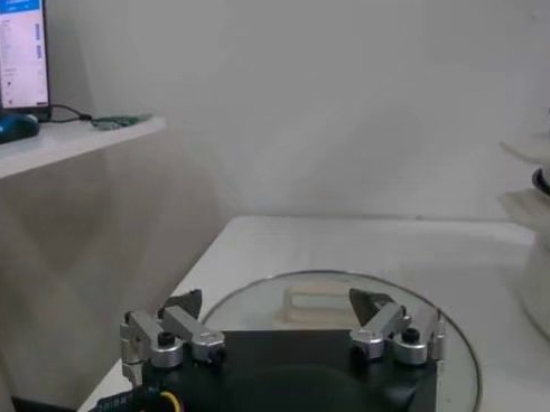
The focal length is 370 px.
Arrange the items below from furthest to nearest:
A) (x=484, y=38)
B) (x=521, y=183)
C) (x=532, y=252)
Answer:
(x=521, y=183) → (x=484, y=38) → (x=532, y=252)

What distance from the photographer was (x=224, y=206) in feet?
2.54

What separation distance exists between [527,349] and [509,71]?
0.43m

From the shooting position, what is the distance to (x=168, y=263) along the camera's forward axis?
85.0 centimetres

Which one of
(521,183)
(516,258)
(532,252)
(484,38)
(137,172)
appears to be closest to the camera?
(532,252)

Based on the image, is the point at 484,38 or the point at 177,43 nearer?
the point at 484,38

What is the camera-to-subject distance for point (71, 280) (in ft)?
3.05

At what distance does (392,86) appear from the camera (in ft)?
2.08

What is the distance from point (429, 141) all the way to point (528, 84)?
16.2 cm

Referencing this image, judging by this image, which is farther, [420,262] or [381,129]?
[381,129]

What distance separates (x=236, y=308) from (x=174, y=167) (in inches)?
16.15

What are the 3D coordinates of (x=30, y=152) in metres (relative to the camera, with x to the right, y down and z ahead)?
(-0.245, -0.053, 0.355)

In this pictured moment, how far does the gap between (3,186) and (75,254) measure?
0.799ft

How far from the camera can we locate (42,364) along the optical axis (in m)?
1.07

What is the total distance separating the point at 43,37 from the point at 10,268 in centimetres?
64.0

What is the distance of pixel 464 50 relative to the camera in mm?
594

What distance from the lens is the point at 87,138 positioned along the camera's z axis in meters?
0.43

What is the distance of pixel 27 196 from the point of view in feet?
2.85

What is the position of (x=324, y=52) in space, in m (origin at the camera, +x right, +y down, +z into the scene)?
(0.084, -0.264, 0.636)

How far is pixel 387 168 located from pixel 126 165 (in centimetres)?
54.0

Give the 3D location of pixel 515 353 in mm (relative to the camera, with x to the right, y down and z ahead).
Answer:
(235, 144, 367)

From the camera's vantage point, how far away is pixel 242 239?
0.65 metres

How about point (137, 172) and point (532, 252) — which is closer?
point (532, 252)
